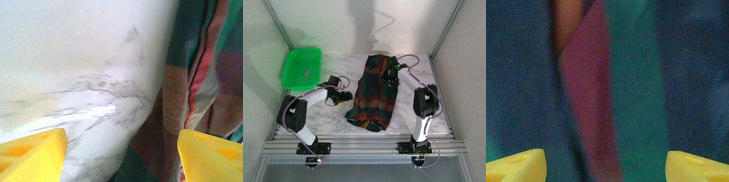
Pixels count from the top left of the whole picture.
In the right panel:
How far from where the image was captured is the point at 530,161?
0.260ft

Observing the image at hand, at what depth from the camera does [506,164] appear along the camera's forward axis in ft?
0.249

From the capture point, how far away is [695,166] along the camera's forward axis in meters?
0.075

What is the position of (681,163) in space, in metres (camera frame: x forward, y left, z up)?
(0.078, -0.027, -0.026)

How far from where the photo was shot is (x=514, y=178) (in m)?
0.067

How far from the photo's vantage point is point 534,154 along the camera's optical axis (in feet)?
0.274

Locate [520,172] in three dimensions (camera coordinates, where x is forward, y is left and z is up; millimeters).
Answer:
(70, 29, -27)

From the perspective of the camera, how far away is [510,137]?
0.647ft

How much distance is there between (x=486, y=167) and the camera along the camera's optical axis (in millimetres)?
73

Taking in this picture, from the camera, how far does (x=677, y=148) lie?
15.2cm
